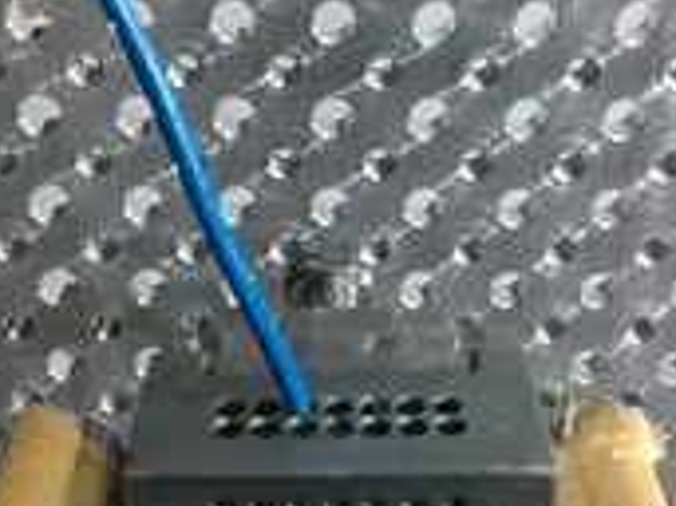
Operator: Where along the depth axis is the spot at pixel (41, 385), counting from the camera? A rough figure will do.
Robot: 27 cm
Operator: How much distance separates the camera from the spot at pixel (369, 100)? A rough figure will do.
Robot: 25 cm
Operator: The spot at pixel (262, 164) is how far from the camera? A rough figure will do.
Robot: 25 cm
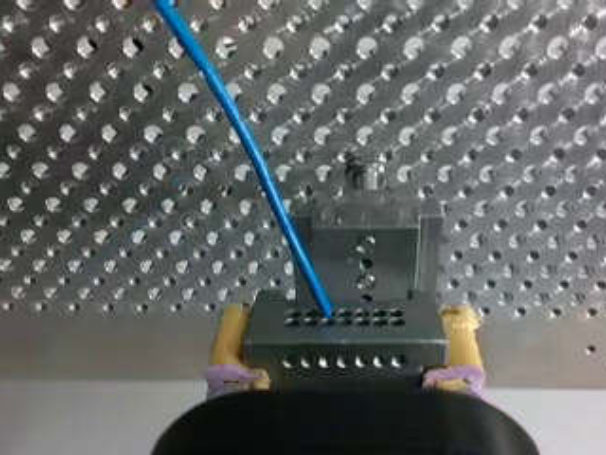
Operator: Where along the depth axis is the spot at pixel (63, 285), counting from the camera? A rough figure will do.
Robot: 33 cm
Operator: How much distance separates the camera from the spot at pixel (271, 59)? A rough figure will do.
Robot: 25 cm
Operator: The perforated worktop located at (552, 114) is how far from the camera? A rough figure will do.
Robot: 26 cm
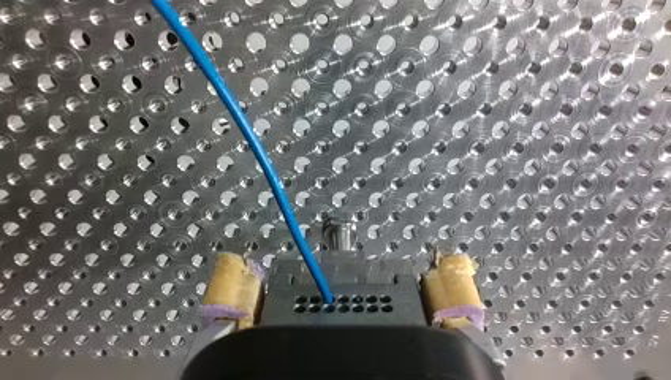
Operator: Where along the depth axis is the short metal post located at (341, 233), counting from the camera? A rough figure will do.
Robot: 26 cm
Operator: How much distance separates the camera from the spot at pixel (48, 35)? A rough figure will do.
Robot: 22 cm
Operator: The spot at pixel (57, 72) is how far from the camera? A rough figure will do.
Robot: 22 cm
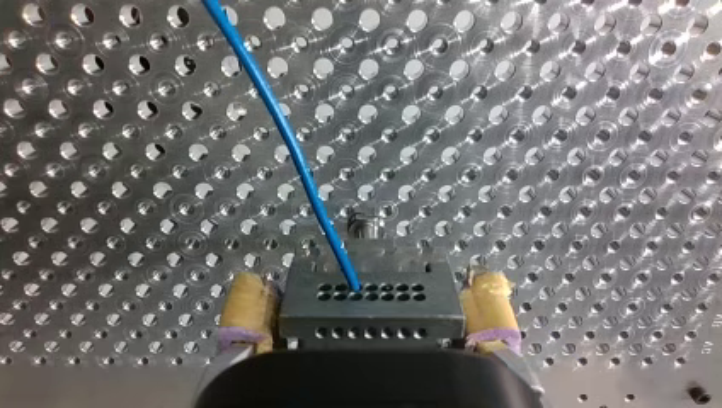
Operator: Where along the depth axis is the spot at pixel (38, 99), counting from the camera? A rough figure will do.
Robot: 23 cm
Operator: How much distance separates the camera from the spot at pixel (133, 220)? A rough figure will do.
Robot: 26 cm
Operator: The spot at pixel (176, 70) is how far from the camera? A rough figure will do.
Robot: 23 cm
